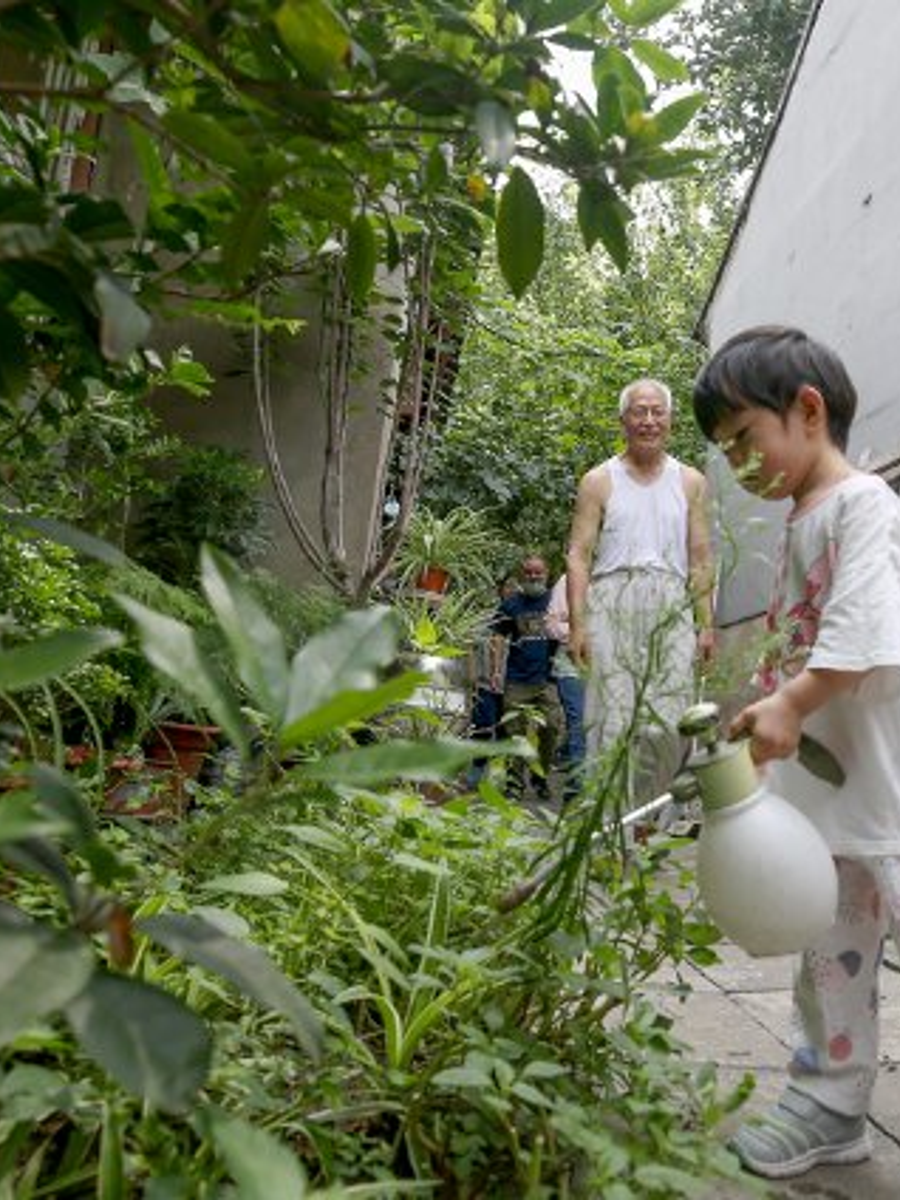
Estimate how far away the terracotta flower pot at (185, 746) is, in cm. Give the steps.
Edge pixels: (149, 735), (213, 751)
Physical size: about 18.5 cm
Size in the image = sqrt((213 - 149)^2 + (751 - 735)^2) = 66 px
Focal length: about 1040 px
Distance from the camera = focal length * physical size / size in the image = 1040 * 18.5 / 66 = 291.5 cm
